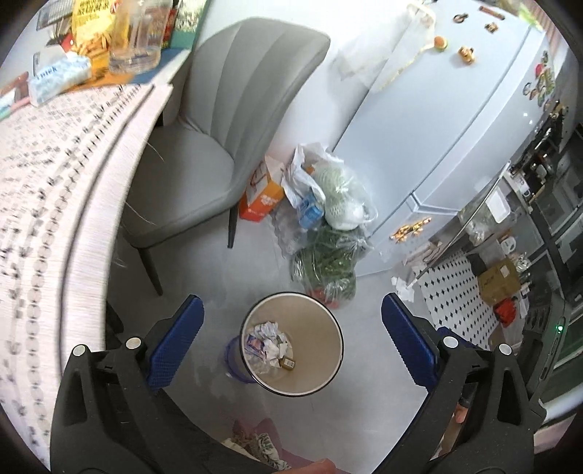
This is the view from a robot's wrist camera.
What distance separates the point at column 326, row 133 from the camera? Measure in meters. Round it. about 1.00 m
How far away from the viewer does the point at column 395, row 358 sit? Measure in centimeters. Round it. about 97 cm
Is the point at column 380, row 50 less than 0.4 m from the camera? no
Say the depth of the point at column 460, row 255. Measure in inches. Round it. about 71 in
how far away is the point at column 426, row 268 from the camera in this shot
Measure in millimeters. about 1134 mm
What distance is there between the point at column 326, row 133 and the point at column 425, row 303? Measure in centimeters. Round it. about 122 cm
